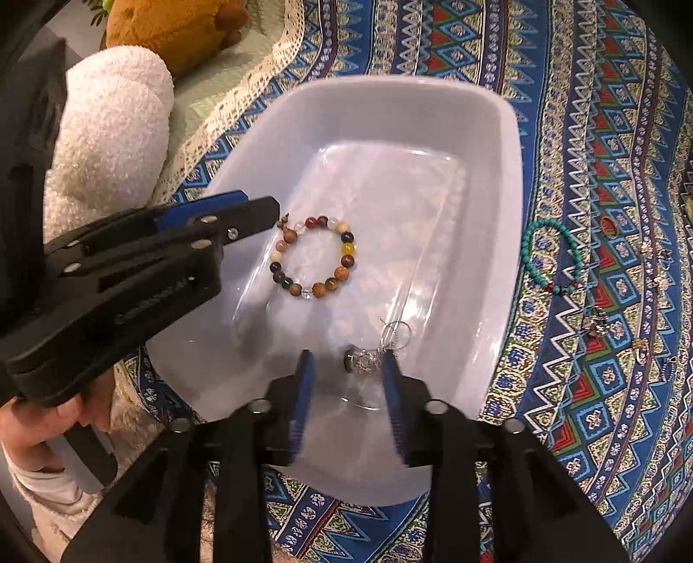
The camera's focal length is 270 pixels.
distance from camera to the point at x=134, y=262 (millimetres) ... 65
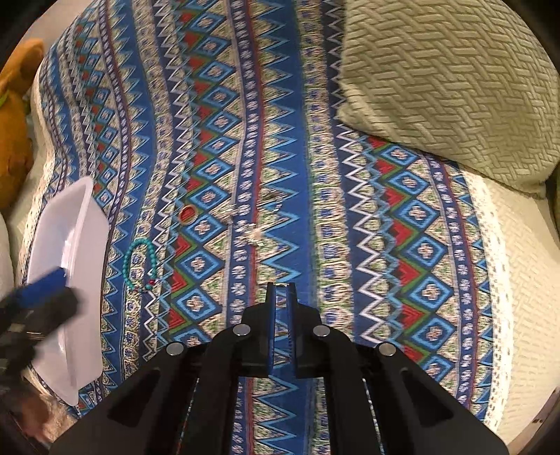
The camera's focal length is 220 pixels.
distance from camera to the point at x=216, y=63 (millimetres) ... 199
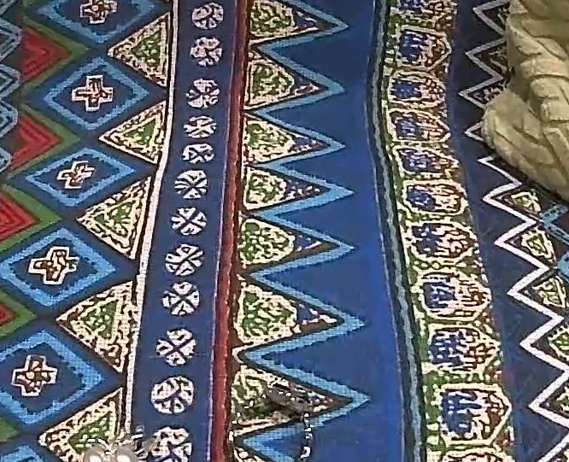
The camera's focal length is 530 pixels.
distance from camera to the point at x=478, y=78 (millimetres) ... 203
